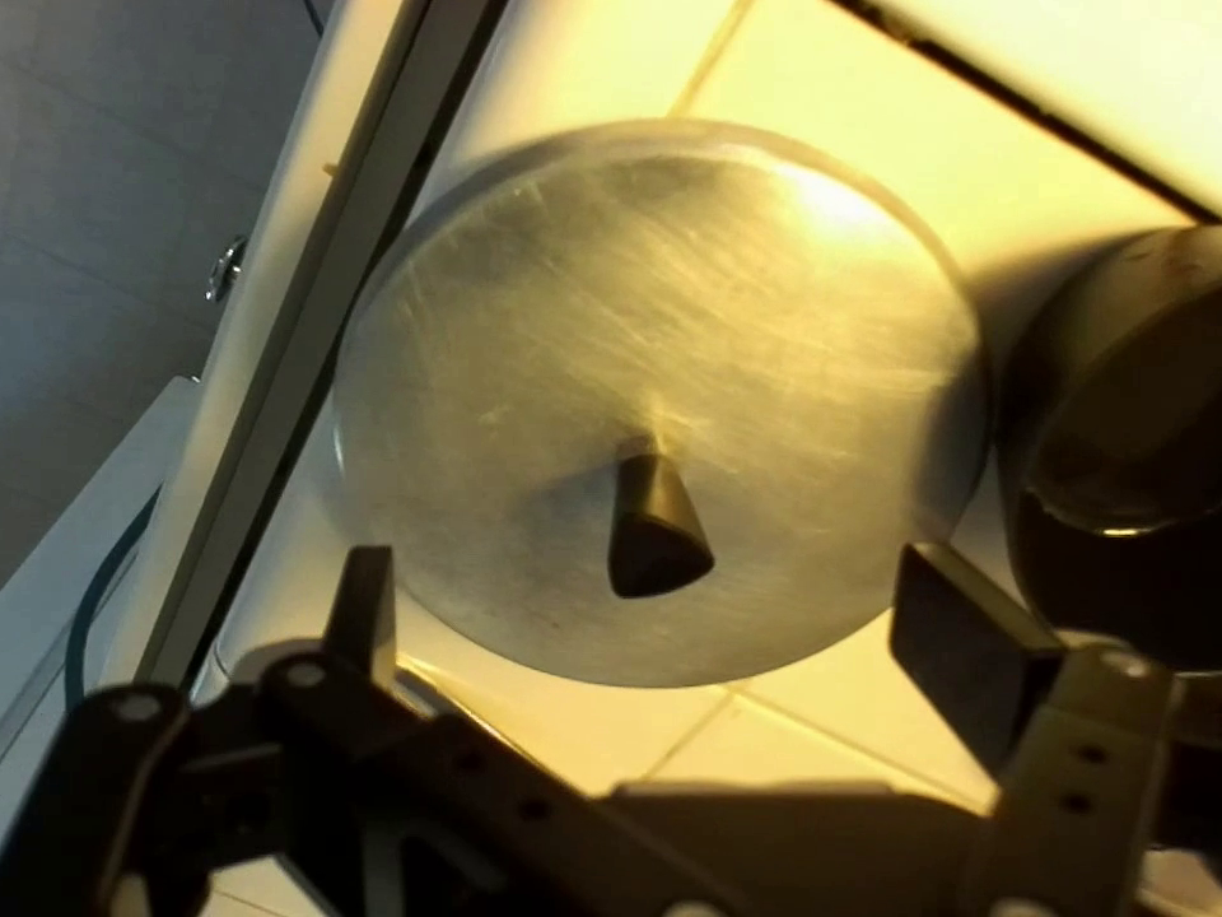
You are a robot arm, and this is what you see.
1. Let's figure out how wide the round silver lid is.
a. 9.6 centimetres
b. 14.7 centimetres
b.
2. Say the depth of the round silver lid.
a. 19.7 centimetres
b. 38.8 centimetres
a.
